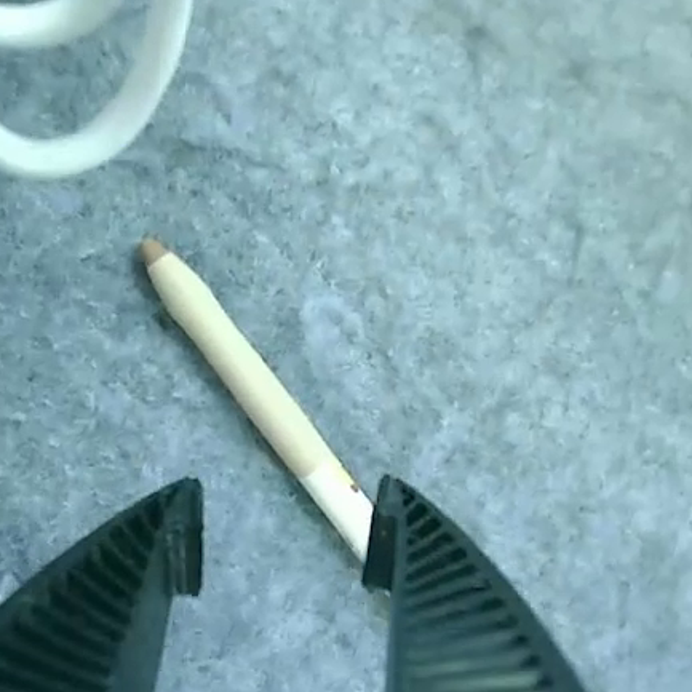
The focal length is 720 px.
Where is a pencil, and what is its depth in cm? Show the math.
Position in the image: (245, 382)
Edge pixels: (242, 408), (278, 381)
Span in the image = √((278 - 242)² + (408 - 381)²) = 45 px
Actual span ≈ 1.1 cm
Depth = focal length · actual span / span in the image = 720 · 1.1 / 45 = 17.6 cm
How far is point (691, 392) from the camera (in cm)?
19.9
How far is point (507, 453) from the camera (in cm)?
19.3
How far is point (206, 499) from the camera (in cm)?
18.2
